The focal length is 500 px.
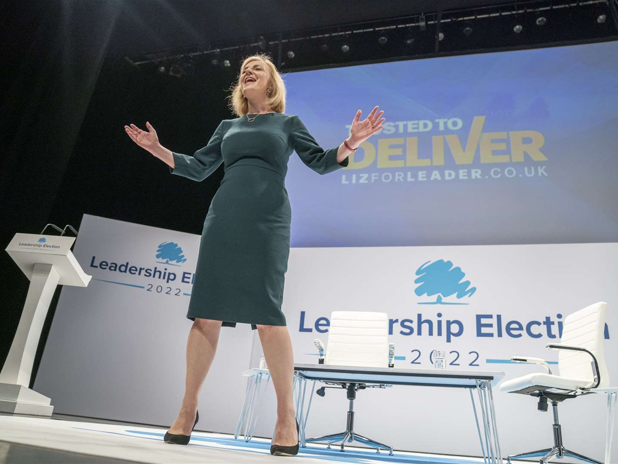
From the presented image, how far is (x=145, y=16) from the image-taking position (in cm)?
568

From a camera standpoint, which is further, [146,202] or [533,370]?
[146,202]

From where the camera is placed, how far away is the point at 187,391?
157 centimetres

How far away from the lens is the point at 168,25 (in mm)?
5752

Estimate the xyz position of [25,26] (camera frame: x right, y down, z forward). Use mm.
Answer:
(-2491, -1804, 4401)

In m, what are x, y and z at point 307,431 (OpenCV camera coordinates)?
(-0.01, 1.81, 4.54)

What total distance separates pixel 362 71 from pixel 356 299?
2.56m

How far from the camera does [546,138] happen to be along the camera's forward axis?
485 cm

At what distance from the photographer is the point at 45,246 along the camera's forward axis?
368 cm

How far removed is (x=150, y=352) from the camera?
16.3ft

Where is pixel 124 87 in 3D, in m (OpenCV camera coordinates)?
(-2.23, -1.76, 6.05)

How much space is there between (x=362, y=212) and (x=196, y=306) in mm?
3711

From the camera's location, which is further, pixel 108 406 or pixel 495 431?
pixel 108 406

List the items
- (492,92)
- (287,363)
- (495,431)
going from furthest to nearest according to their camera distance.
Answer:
(492,92) → (495,431) → (287,363)

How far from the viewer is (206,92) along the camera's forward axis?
6080 millimetres

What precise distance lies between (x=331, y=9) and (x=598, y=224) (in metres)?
3.46

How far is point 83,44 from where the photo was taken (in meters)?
5.00

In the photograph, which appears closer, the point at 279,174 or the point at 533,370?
the point at 279,174

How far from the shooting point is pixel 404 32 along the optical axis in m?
5.75

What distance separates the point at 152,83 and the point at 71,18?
1.39 metres

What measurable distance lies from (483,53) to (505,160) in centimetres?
124

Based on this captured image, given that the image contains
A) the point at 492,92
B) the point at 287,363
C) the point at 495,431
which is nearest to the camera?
the point at 287,363

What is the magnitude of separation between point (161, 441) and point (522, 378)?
2.58 meters
